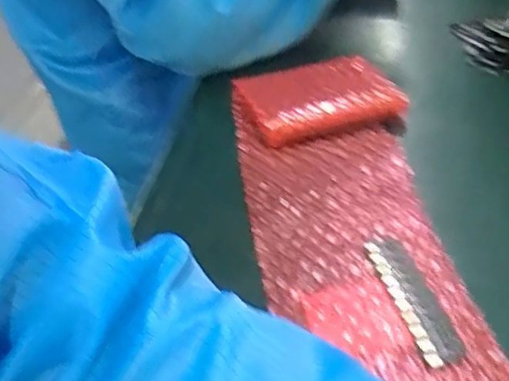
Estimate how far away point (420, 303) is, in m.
0.352
